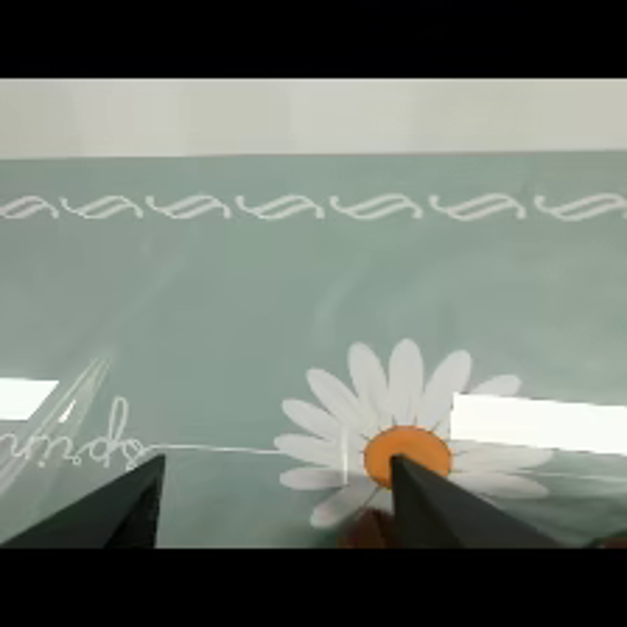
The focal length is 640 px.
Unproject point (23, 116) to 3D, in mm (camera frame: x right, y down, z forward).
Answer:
(-97, -91, 251)

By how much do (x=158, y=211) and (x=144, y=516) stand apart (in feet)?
0.454

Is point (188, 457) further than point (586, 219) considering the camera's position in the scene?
Yes

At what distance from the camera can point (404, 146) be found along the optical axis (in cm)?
23.6

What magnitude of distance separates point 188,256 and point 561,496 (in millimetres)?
211

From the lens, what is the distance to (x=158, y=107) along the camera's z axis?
0.241m

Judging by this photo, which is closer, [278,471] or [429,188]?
[429,188]

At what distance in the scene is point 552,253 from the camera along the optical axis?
250mm

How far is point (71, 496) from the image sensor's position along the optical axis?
1.205 ft

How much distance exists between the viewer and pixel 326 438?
0.316 meters

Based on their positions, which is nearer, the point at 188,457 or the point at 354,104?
the point at 354,104

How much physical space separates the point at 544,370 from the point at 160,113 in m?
0.191

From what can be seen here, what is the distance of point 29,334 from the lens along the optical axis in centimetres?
31.0

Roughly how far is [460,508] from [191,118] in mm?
171

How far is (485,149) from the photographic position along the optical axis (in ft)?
0.763

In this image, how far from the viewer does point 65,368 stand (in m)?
0.318

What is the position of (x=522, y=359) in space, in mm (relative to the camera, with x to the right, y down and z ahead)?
(108, 5, 277)

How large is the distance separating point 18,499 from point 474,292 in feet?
0.919

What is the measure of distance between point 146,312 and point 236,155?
0.281 ft

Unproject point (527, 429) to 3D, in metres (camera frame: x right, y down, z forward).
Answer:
(0.118, 0.037, 0.296)

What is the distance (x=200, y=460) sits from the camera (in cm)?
33.7
